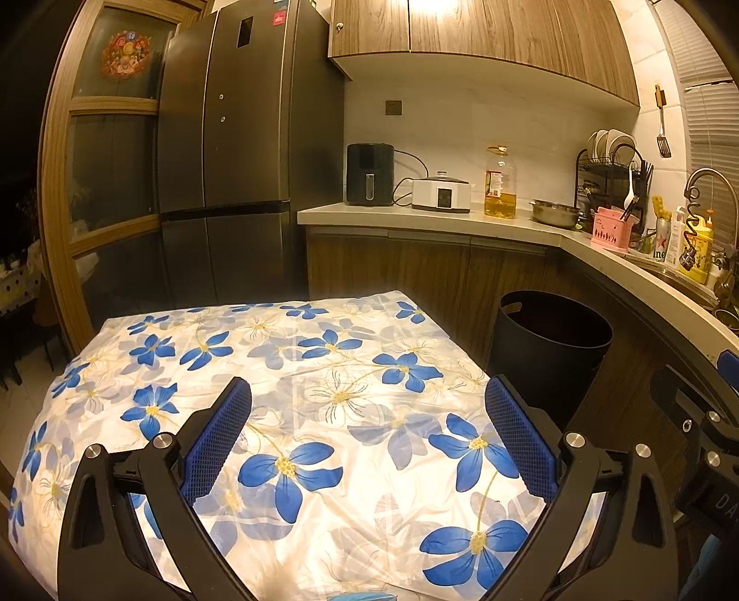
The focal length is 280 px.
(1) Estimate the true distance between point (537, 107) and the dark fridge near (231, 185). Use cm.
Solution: Looks like 155.4 centimetres.
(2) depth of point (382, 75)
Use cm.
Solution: About 116.4 centimetres.
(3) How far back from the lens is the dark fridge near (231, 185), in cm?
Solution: Approximately 90.1 centimetres.
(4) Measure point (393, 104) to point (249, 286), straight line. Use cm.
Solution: Just about 117.9 centimetres.
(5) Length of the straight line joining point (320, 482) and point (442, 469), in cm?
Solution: ~12.3 centimetres
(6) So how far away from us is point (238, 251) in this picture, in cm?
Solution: Point (238, 251) sits about 100.0 centimetres away.
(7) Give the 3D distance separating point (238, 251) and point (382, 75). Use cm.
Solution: Estimated: 117.2 centimetres.
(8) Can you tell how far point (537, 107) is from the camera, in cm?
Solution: That's 106.4 centimetres.
